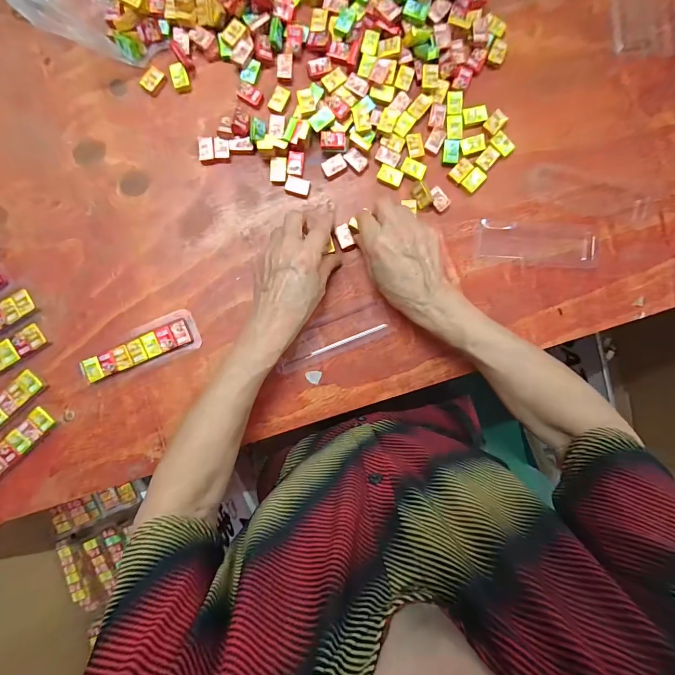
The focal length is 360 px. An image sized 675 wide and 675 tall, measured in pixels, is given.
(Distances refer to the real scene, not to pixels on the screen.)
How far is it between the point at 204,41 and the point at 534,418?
0.512m

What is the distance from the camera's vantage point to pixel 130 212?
39.5cm

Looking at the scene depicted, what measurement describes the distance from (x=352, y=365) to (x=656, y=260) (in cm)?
36.1

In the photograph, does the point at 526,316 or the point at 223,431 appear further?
the point at 526,316

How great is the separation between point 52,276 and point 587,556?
536mm

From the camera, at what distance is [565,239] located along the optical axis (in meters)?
0.401

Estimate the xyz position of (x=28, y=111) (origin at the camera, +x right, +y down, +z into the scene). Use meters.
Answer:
(-0.336, -0.246, 0.386)

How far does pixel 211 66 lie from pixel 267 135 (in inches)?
4.12

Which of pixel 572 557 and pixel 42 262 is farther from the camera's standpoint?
pixel 42 262

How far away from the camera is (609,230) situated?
40.1 centimetres

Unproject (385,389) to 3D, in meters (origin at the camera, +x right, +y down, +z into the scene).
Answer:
(0.053, 0.058, 0.398)

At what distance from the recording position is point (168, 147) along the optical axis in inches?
15.46

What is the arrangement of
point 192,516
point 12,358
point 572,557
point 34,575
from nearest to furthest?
point 572,557, point 192,516, point 12,358, point 34,575

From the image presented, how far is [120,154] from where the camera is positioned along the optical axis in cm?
39.2

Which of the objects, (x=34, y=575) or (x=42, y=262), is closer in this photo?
(x=42, y=262)

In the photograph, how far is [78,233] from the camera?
1.292 feet

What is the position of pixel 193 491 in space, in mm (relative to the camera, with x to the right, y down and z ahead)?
(-127, 136, 314)

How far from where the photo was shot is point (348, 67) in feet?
1.269

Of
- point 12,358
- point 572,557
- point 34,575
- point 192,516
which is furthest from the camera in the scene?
point 34,575

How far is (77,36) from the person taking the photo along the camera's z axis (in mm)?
346

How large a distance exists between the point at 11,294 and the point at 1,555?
0.562 metres

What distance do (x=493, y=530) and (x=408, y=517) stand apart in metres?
0.058

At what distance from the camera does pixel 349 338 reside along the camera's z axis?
40.0 centimetres
